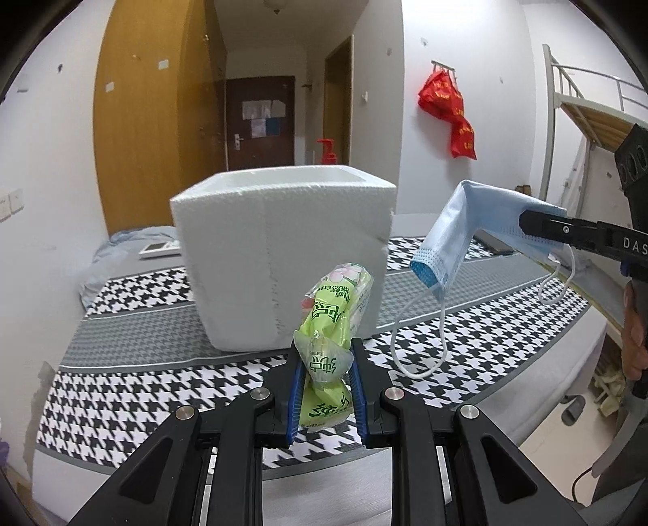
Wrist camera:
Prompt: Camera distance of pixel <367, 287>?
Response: 13.6 centimetres or so.

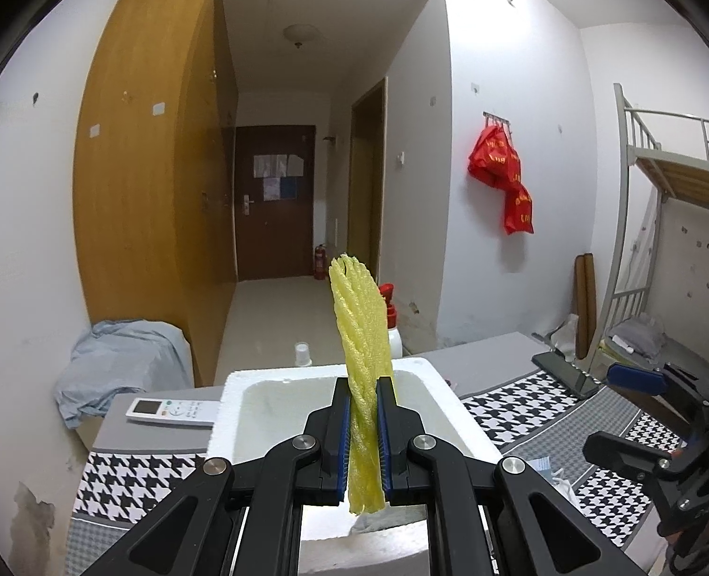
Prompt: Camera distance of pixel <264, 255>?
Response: 368.3 centimetres or so.

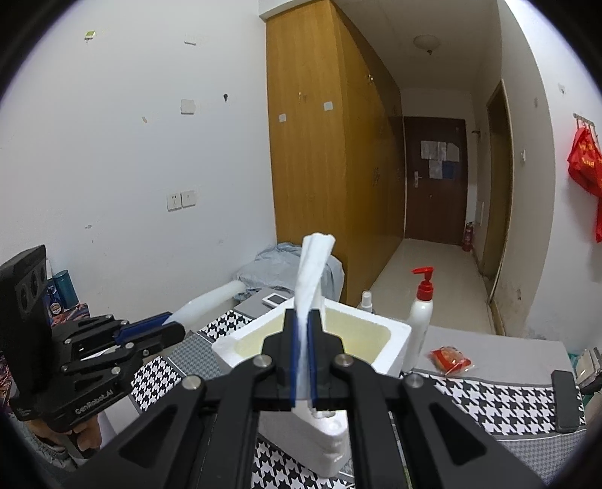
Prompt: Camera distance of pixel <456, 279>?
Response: 215.2 centimetres or so.

